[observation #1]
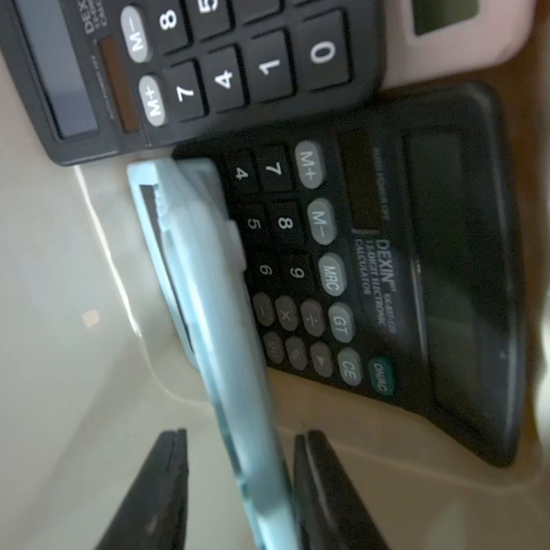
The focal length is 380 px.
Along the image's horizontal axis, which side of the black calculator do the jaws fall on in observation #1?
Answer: right
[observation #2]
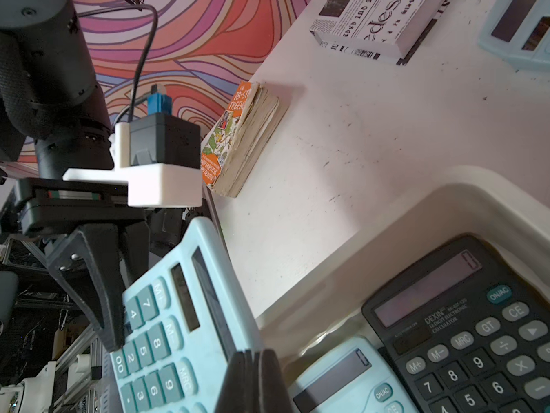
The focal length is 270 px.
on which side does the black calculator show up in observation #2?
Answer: right
